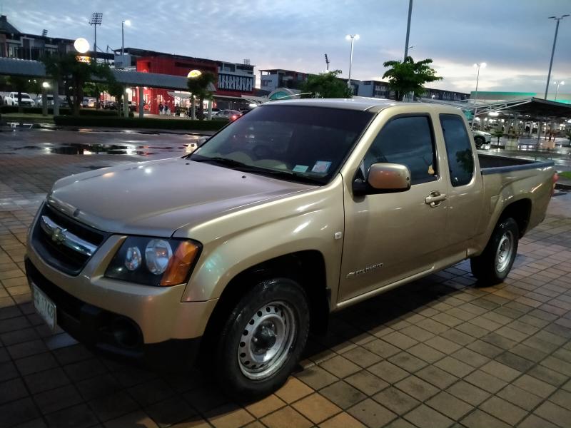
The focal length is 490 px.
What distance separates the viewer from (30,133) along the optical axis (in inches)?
872

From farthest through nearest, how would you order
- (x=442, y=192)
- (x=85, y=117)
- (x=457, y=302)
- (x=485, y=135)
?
1. (x=485, y=135)
2. (x=85, y=117)
3. (x=457, y=302)
4. (x=442, y=192)

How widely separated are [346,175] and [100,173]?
1837 mm

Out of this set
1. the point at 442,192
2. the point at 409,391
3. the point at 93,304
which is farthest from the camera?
the point at 442,192

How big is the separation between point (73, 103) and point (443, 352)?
35.7 metres

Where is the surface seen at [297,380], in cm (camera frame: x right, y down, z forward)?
(9, 114, 332)

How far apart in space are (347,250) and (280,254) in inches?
24.7

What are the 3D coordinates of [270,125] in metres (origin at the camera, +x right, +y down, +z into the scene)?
(-0.12, -0.74, 4.07)

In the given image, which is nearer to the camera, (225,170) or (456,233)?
(225,170)

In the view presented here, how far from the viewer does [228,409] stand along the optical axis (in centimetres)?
294

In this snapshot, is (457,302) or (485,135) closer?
(457,302)

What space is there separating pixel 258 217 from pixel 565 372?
272 centimetres

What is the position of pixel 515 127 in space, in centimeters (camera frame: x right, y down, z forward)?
(2130, -802, 4500)

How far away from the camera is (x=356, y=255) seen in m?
3.34

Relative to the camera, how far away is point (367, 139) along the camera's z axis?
3.48m

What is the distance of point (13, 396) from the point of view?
115 inches

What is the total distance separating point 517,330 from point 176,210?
3320mm

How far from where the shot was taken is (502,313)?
15.5ft

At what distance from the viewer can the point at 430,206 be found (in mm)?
3883

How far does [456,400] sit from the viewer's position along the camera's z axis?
3.20 meters

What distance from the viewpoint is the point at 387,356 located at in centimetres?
373

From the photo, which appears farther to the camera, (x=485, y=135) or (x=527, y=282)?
(x=485, y=135)

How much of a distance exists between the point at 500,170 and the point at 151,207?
147 inches
